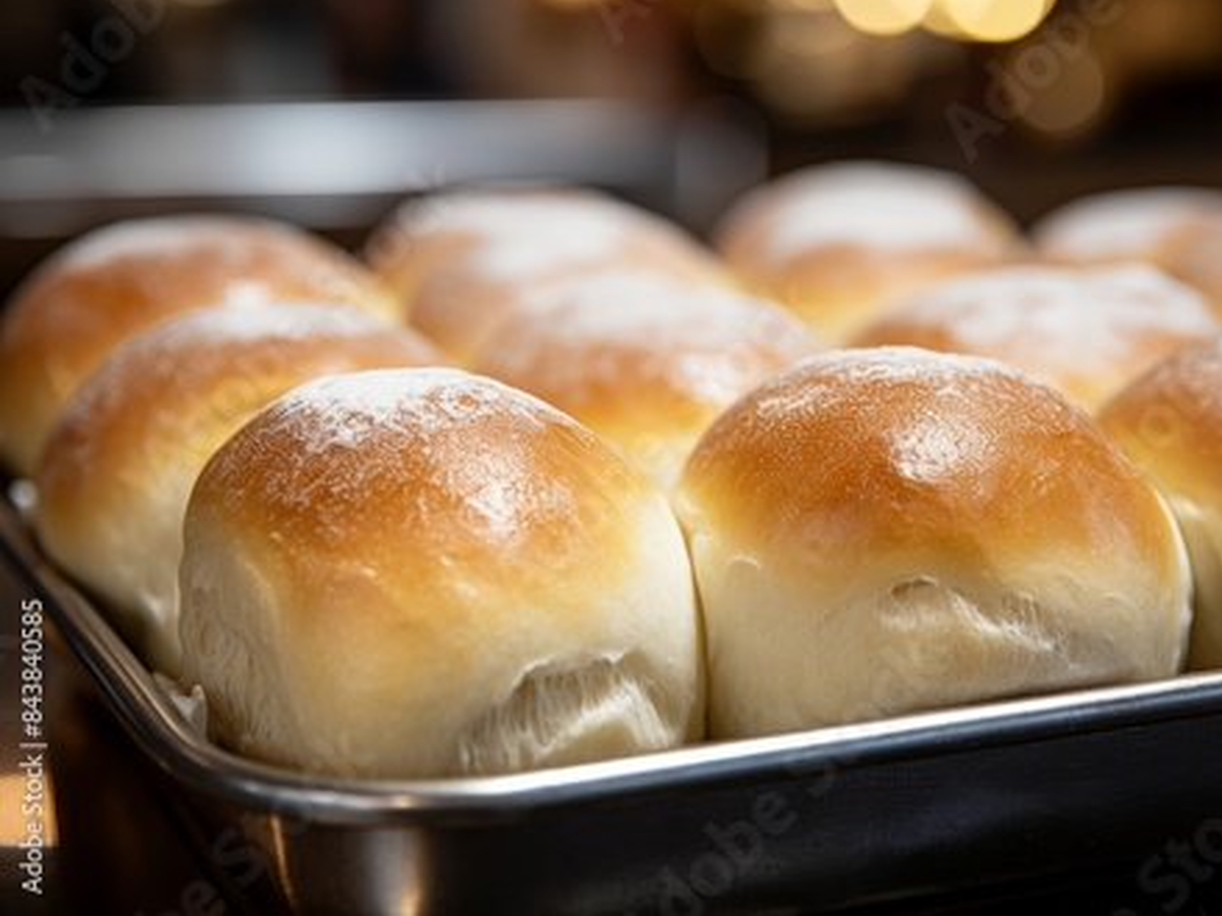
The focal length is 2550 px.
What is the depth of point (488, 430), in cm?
38.1
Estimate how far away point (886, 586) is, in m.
0.37
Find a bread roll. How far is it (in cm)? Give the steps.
Position in the image: (432, 588)
Endpoints: (187, 544), (700, 633)
Size in the image = √((700 - 187)² + (633 - 544)²) = 521 px
Actual size ≈ 7.5 cm
Depth = focal length × actual size / size in the image = 2550 × 7.5 / 521 = 36.7 cm
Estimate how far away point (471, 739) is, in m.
0.36
